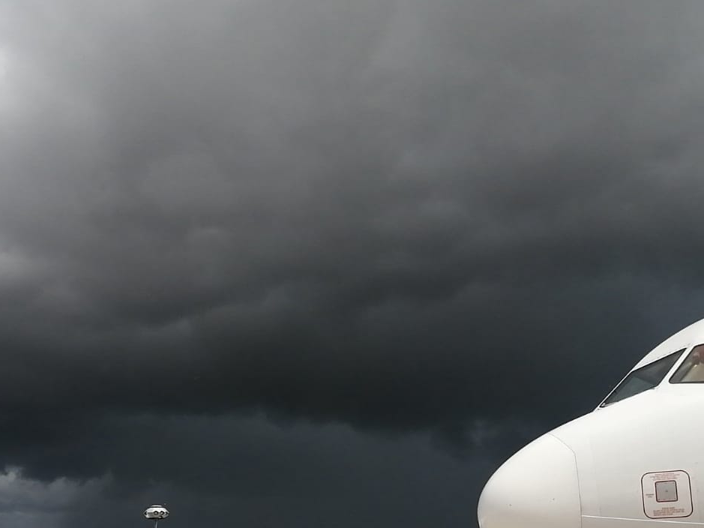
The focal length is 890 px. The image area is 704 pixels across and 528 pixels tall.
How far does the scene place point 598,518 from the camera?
6.32 m

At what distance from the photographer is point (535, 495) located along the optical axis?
644 centimetres

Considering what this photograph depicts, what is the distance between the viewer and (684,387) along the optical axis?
23.0 ft

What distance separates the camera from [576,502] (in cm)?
637

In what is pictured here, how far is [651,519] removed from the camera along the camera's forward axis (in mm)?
6266

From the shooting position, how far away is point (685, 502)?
20.6 feet

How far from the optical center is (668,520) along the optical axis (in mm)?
6253

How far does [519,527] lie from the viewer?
6.42m

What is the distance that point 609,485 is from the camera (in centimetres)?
639
